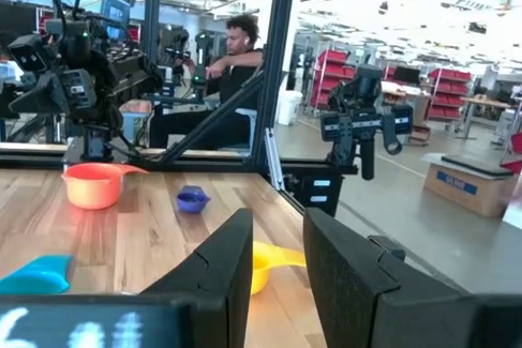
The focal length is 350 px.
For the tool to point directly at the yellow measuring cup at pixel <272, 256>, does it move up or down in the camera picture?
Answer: Down.
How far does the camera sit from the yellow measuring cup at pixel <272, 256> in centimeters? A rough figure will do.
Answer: 41 cm.
